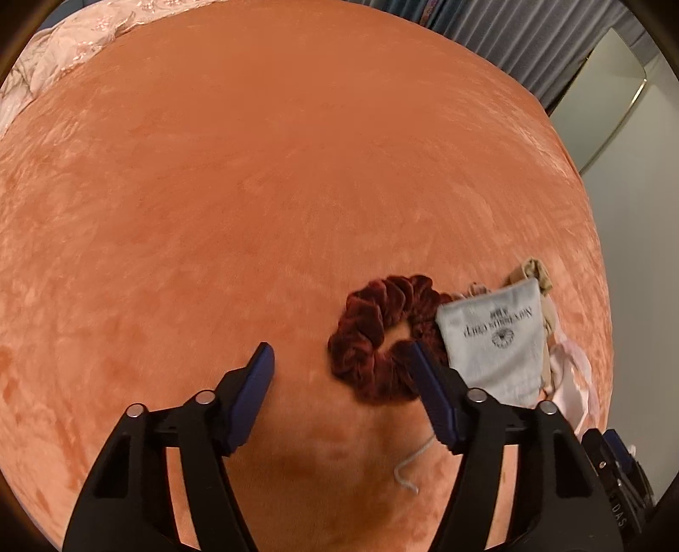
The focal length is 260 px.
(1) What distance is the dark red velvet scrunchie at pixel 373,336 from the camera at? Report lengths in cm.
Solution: 13.6
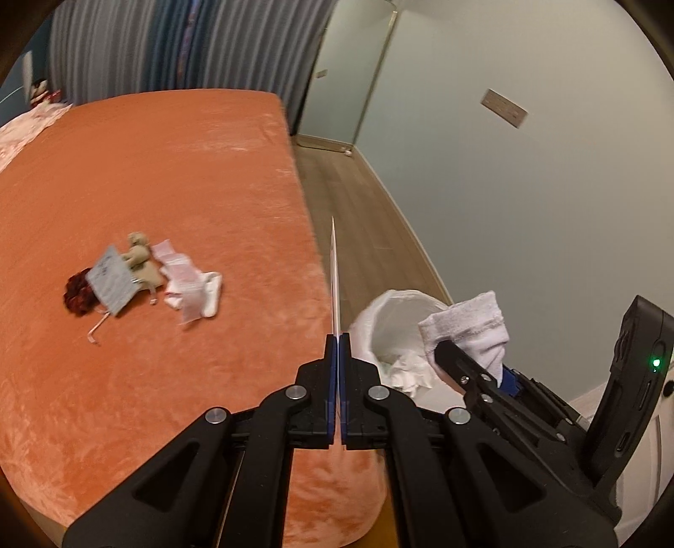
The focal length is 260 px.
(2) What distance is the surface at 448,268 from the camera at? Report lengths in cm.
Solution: 119.7
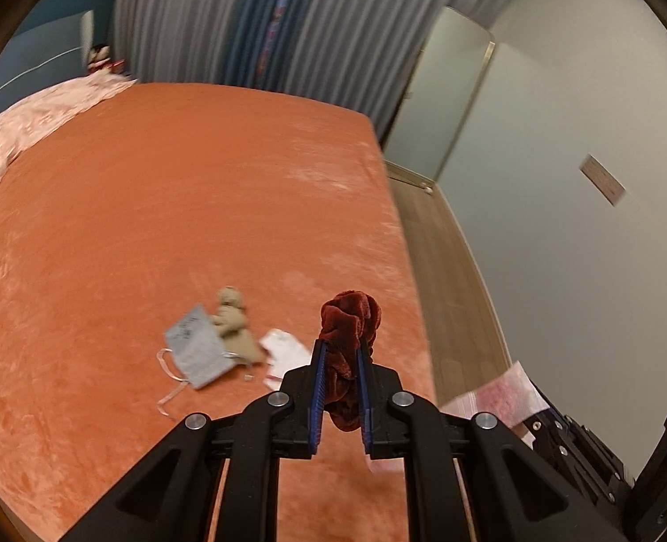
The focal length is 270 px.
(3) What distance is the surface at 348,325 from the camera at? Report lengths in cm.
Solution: 11.2
